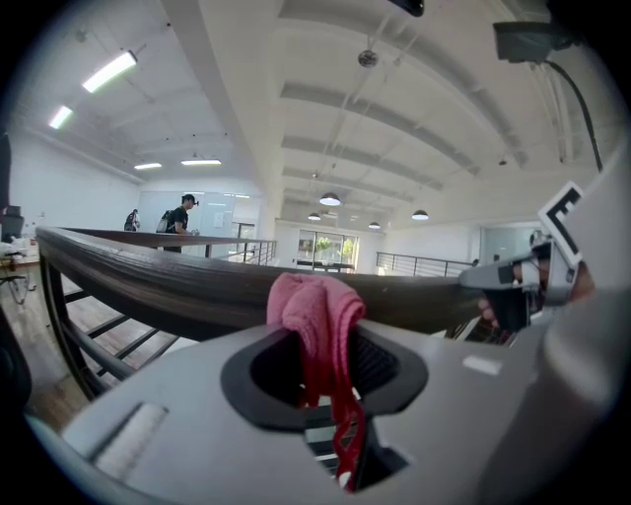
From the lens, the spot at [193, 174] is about 3.78 m away.
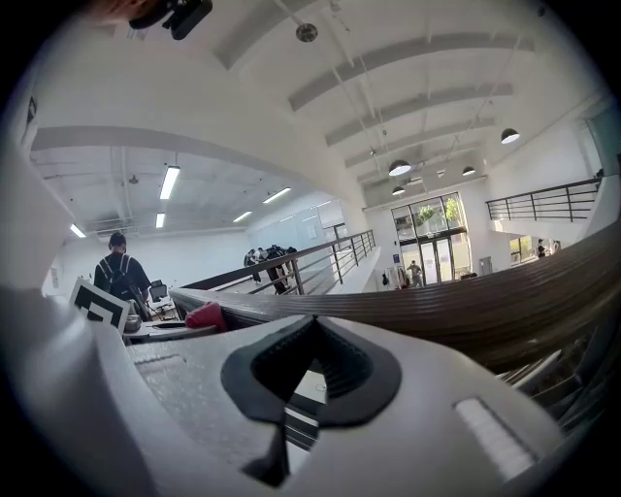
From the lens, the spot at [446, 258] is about 5.54 m away.
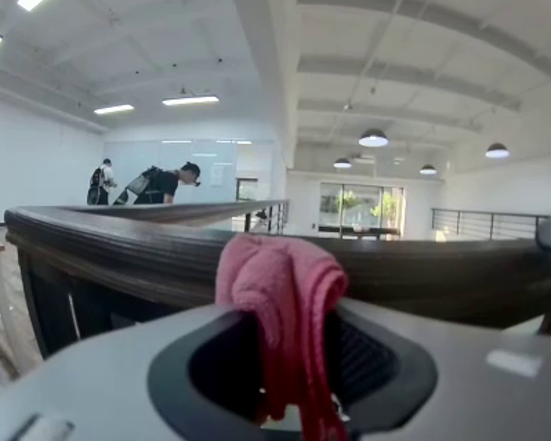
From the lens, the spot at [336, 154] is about 6.60 m away.
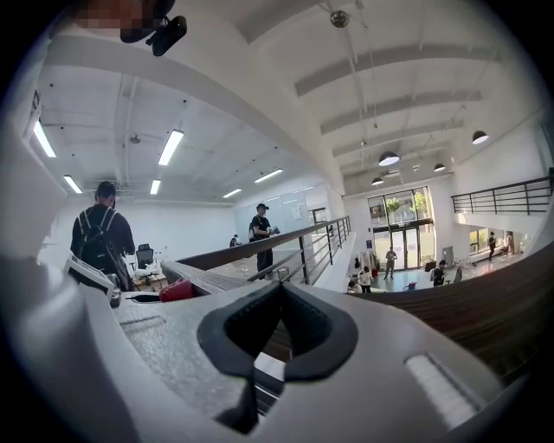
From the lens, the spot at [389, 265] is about 5.44 m away.
